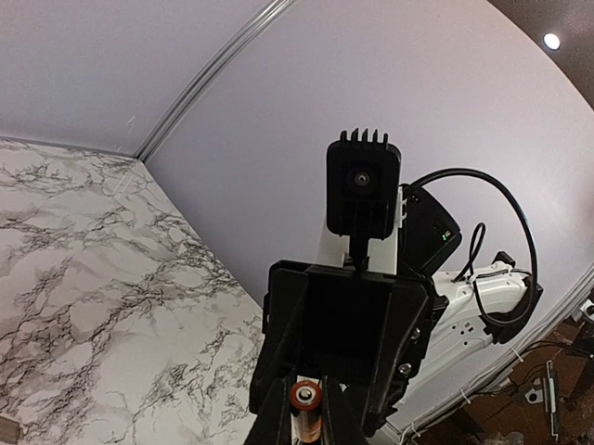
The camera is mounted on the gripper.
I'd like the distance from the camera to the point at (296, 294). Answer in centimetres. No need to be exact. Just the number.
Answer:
15
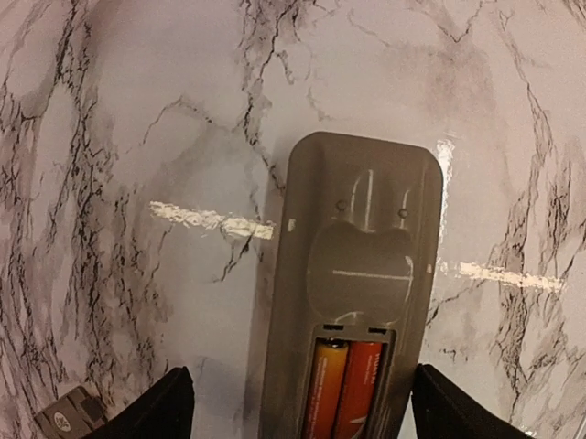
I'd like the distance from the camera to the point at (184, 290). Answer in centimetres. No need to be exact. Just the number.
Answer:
10
